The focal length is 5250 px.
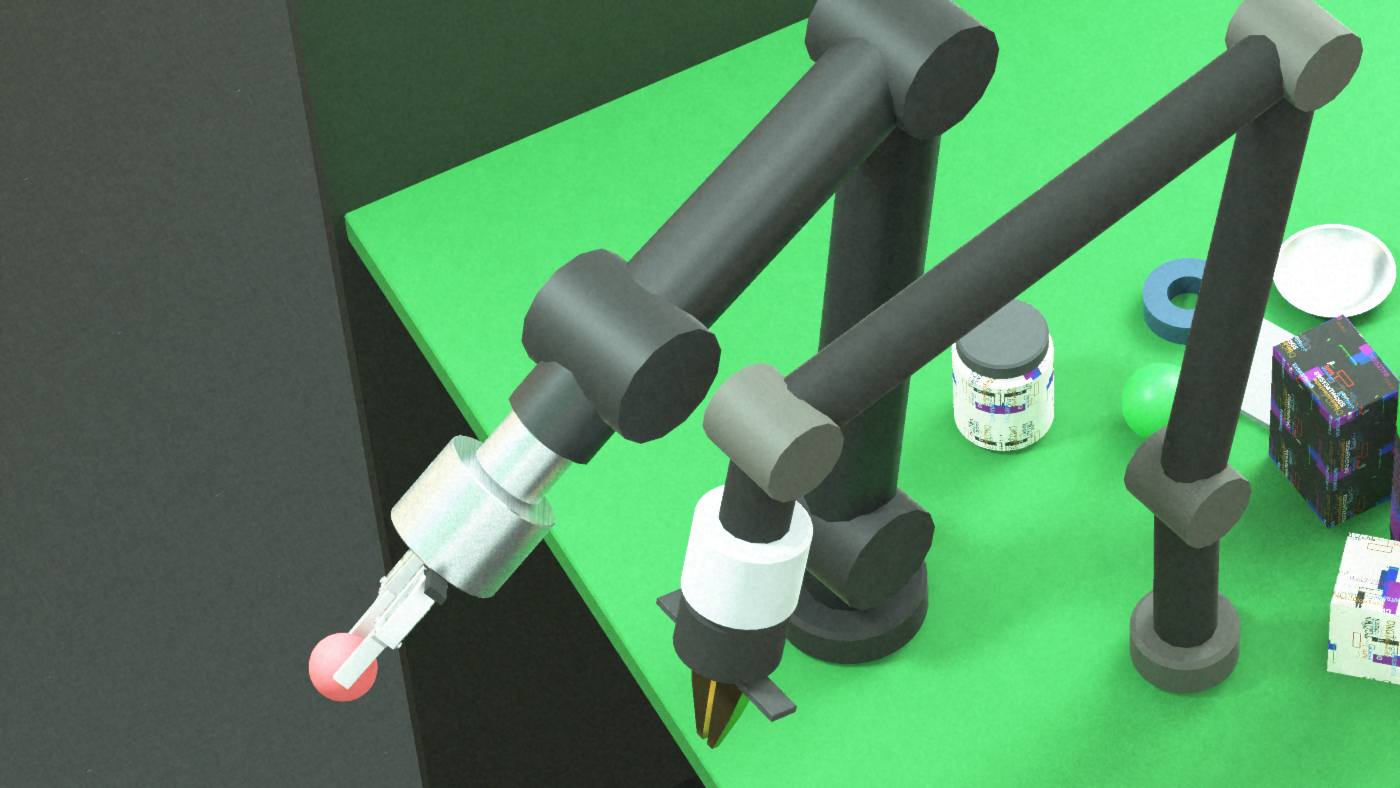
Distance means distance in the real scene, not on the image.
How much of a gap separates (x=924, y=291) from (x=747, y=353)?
2.290 feet

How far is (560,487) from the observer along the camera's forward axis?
3774mm

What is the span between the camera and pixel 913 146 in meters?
3.34

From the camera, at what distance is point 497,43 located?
3.90 m

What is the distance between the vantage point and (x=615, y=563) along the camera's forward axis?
3.73 metres

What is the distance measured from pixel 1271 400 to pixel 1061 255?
56.3 cm

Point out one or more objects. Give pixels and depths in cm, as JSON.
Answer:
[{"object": "jar", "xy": [1005, 379], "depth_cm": 370.8}, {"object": "bowl", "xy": [1334, 270], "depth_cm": 385.5}]

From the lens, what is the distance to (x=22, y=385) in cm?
504.4

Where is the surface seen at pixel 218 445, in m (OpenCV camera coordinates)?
(-0.457, 0.049, 4.982)

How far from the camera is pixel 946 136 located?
156.19 inches

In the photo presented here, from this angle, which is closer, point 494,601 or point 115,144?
point 494,601

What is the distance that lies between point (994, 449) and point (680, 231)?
1.975ft

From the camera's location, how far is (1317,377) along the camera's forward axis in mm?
3639

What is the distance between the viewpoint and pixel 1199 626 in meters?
3.59

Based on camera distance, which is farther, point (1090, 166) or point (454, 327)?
point (454, 327)

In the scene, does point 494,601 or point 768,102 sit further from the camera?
point 494,601

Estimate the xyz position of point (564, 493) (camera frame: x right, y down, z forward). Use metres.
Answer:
(-0.097, 0.071, 3.770)

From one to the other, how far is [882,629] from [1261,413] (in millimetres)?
343
